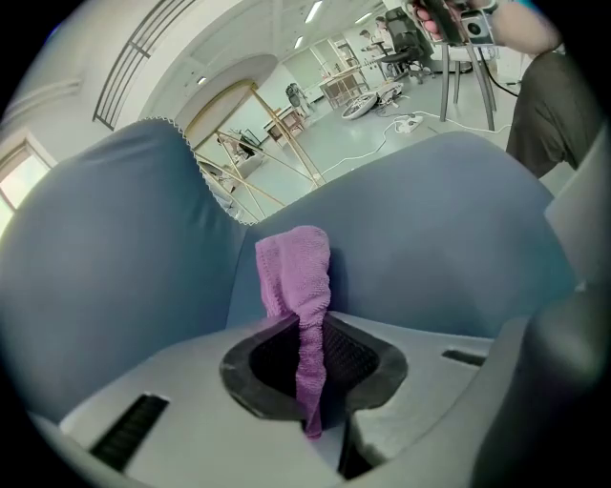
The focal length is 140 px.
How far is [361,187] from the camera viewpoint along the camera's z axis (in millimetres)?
155

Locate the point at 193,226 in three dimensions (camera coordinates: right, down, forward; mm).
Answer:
(-159, -23, 171)

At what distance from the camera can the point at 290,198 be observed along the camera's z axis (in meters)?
1.110

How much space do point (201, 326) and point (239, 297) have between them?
2.49 inches

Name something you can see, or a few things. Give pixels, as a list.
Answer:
- purple cloth (298,277)

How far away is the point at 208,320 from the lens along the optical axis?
0.152 metres

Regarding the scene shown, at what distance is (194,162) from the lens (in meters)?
0.168

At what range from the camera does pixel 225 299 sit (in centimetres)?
17.7

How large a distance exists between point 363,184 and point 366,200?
0.026m

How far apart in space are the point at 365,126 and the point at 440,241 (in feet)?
4.828

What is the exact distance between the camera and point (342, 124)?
1306mm

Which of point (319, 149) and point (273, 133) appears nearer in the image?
point (319, 149)

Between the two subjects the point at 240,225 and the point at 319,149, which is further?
the point at 319,149

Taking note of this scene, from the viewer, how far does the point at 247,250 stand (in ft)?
0.708

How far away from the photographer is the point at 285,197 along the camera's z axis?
3.829ft

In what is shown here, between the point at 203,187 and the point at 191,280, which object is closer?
the point at 191,280

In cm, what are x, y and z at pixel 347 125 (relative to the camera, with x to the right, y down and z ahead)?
(42.5, -124.2, 123.5)

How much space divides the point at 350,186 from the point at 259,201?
150.2cm
